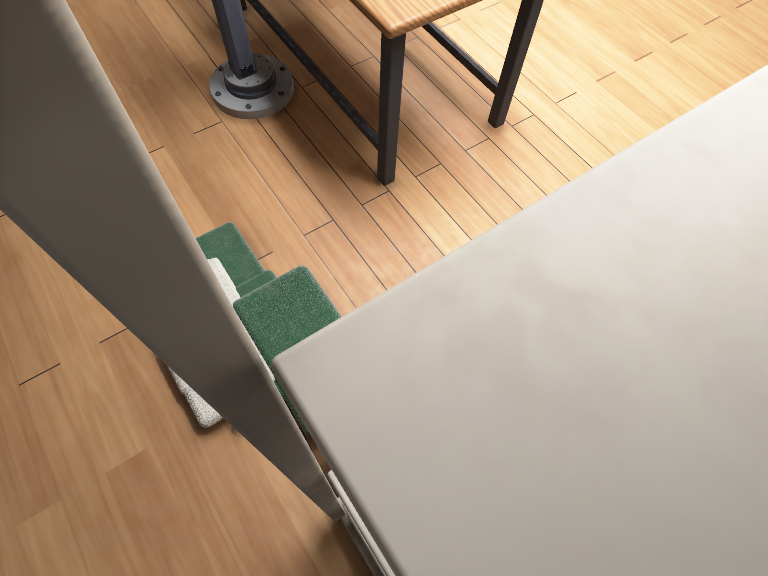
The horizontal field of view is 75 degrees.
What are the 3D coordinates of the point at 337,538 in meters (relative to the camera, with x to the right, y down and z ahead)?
(-0.132, 0.711, 1.430)

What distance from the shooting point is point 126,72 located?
7.449 ft

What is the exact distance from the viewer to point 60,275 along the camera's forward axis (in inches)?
70.38

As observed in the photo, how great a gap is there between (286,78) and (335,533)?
71.86 inches

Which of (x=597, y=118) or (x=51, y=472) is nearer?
(x=51, y=472)

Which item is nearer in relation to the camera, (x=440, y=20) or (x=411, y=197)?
(x=411, y=197)

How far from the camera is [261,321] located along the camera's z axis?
164.4cm

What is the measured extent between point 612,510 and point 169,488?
1.52 m

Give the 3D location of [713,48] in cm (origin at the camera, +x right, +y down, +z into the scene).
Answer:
(162.1, -117.8, 247.9)

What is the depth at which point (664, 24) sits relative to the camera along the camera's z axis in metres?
2.55

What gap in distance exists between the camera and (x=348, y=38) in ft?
7.96

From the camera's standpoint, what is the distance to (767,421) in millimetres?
256

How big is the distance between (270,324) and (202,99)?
3.877 feet

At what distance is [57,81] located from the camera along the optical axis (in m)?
0.10

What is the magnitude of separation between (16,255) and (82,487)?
900 mm

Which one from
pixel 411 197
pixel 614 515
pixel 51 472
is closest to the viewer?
pixel 614 515

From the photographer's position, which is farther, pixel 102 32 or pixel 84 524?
pixel 102 32

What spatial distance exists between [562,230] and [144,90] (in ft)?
7.85

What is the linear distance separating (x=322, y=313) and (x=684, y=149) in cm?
139.6

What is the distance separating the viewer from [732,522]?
0.767ft

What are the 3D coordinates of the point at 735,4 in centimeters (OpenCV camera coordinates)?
(184.9, -149.1, 265.0)

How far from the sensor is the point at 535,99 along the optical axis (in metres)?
2.27

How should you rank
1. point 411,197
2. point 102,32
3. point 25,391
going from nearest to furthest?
point 25,391 < point 411,197 < point 102,32
